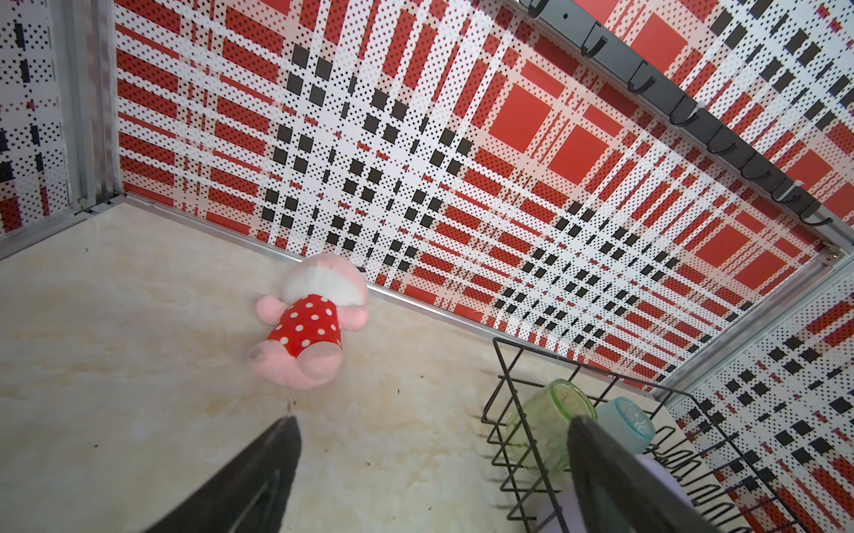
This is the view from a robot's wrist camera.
what length is the pink plush at column 298, row 358
Give it in centimeters.
=> It's about 16.3 cm long.
Which is the more distant of the dish rack at column 671, row 448 and the frosted cup at column 558, row 402?
=> The more distant is the dish rack.
